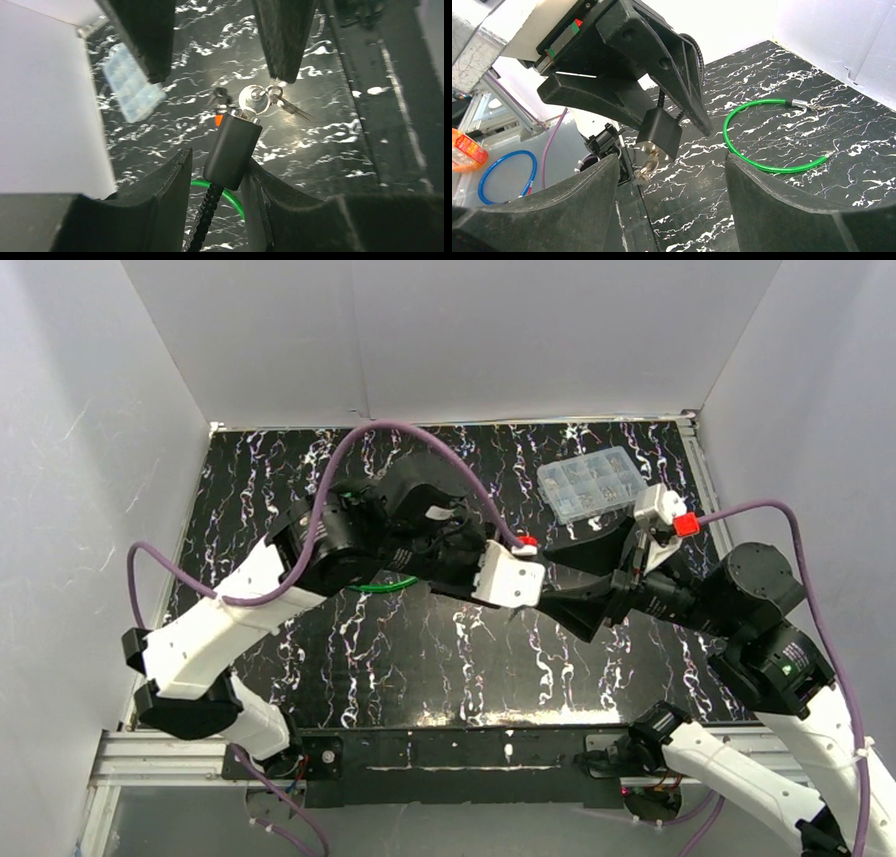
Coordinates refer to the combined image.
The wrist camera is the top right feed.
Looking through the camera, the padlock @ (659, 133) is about 16.5 centimetres away.
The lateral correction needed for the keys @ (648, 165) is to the left.
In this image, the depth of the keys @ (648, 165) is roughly 16.8 centimetres.
